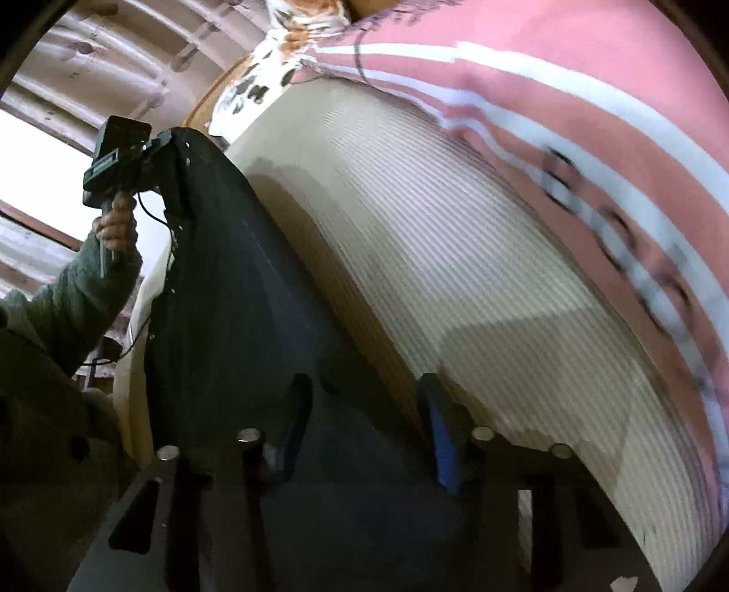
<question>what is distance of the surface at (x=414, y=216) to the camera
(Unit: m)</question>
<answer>Along the camera's viewing axis, the surface at (x=414, y=216) is 0.146 m out.</answer>
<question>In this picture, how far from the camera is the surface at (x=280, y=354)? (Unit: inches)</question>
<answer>Looking through the camera, the surface at (x=280, y=354) is about 6.6 in away.</answer>
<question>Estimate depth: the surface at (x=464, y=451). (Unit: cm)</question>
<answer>The distance from the camera to the surface at (x=464, y=451) is 7.0 cm.</answer>
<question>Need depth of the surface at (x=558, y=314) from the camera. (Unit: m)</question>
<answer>The estimated depth of the surface at (x=558, y=314) from the camera is 0.091 m.</answer>
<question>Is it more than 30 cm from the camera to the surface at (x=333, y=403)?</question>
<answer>No</answer>
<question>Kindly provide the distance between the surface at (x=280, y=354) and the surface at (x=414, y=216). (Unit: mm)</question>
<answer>The surface at (x=280, y=354) and the surface at (x=414, y=216) are 115 mm apart.</answer>
